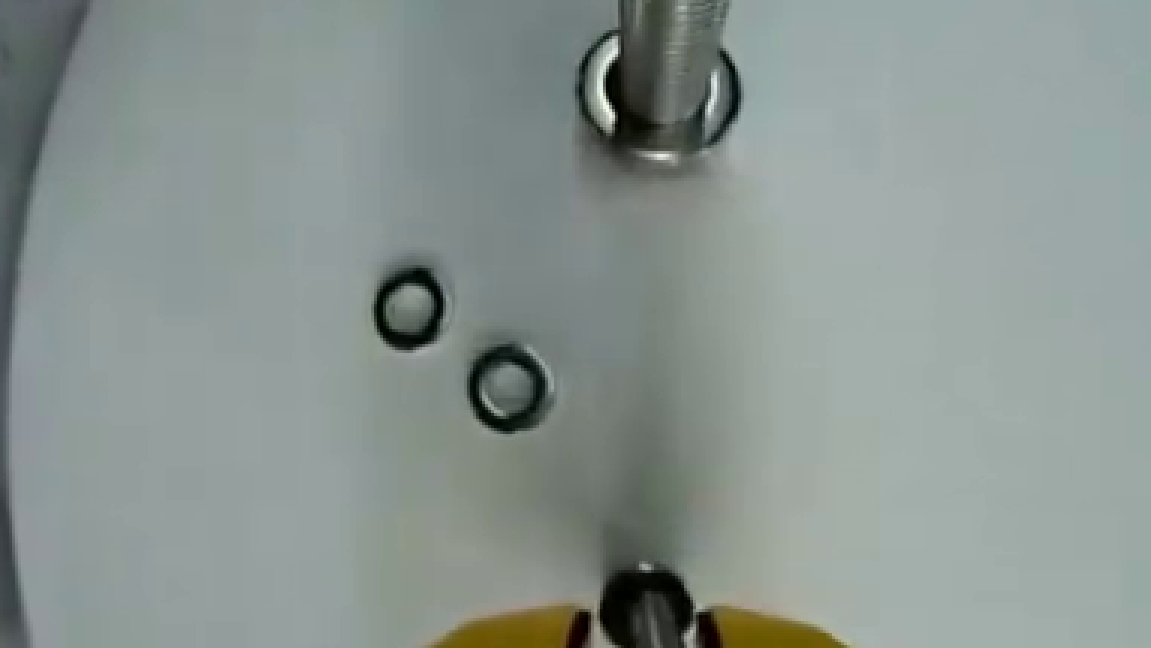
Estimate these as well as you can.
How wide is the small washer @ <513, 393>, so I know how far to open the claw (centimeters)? 1.9 cm
